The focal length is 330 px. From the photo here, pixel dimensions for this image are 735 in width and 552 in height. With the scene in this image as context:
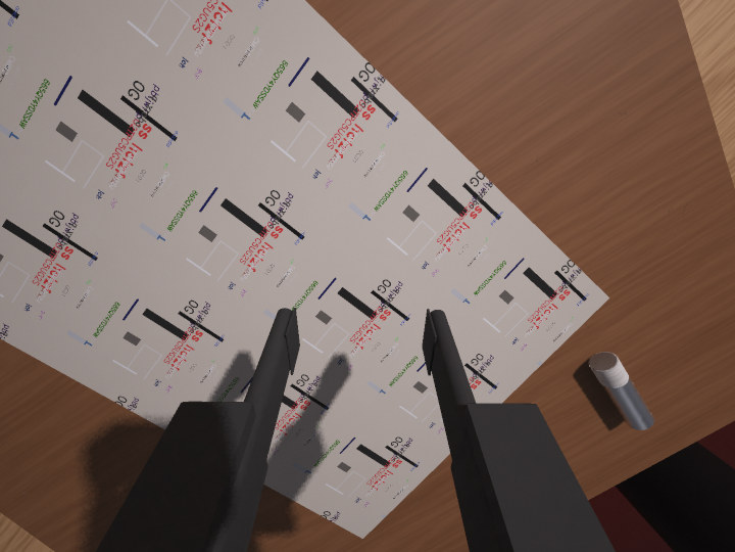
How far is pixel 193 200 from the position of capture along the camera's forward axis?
15.0 cm

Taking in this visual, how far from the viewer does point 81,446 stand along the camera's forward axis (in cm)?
18.1

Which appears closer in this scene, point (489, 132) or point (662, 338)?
point (489, 132)

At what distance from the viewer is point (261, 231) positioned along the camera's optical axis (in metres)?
0.156

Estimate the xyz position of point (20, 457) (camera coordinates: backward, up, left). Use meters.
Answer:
(-0.180, -0.099, 0.189)

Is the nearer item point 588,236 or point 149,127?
point 149,127

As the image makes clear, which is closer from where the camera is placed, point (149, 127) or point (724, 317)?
point (149, 127)

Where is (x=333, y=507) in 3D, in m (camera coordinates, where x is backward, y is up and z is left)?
(-0.204, -0.143, 0.021)

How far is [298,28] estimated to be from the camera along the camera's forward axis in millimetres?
135

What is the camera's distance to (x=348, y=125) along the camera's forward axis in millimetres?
146

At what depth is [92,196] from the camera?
0.482 ft

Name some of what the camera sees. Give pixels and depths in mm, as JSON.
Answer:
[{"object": "battery", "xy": [621, 391], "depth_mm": 179}]

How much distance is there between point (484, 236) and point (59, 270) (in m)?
0.204

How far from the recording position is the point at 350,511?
0.676 feet

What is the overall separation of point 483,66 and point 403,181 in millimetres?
59

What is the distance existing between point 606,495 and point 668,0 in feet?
6.019

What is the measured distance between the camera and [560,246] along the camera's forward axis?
6.65 inches

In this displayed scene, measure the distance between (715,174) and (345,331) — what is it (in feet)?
0.661
